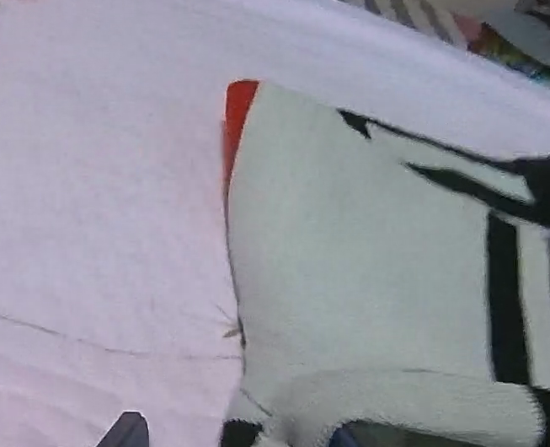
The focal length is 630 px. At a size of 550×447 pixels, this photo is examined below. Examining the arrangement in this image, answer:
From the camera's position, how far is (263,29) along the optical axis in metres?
0.399

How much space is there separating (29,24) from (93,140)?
10.9 centimetres

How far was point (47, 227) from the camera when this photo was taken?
208 mm

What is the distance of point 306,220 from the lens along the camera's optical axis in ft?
0.795

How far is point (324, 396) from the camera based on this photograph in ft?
0.549

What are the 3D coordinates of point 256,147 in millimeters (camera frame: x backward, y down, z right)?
(-262, -32, -8)

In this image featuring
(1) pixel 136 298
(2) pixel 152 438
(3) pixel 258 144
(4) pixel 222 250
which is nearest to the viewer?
(2) pixel 152 438

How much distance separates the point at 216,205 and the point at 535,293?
14.5 cm

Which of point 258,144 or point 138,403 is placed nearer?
point 138,403

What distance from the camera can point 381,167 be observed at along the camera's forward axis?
28.9 centimetres

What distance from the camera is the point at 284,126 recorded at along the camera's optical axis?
0.908 feet

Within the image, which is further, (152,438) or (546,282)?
(546,282)

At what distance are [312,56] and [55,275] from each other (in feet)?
0.813

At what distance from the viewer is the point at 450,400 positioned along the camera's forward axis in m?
0.176

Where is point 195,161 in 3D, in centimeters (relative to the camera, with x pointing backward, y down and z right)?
(-26.7, -2.7, -3.4)

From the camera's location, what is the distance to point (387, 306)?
0.225 meters

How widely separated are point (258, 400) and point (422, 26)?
1.519 m

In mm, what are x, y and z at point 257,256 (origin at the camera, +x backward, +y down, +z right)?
(-226, 12, -6)

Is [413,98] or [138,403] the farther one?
[413,98]

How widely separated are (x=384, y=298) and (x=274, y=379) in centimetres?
6.1

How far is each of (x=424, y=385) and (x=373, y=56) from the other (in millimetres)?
297

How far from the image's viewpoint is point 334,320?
0.210 metres

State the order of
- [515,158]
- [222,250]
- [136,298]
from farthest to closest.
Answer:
1. [515,158]
2. [222,250]
3. [136,298]
